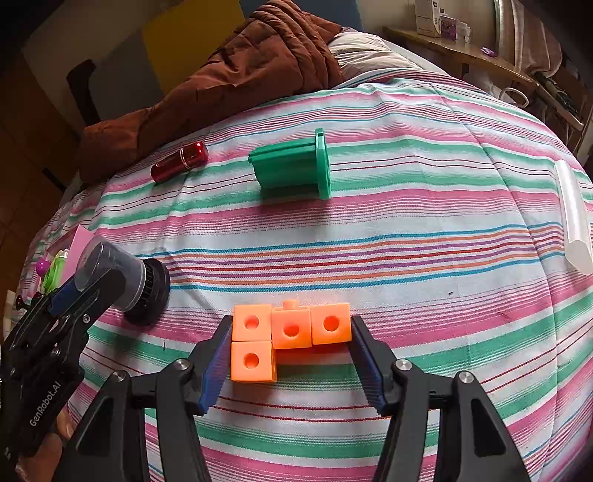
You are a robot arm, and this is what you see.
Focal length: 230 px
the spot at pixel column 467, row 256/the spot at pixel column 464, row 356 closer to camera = the spot at pixel column 464, row 356
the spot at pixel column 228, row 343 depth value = 99 mm
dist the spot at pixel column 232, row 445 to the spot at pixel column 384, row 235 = 166 mm
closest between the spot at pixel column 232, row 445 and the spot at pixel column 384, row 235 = the spot at pixel column 232, row 445
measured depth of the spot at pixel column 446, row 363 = 96 mm
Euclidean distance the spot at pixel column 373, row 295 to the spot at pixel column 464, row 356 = 71 mm
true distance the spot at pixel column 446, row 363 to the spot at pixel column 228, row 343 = 119 mm
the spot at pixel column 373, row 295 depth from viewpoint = 127 mm
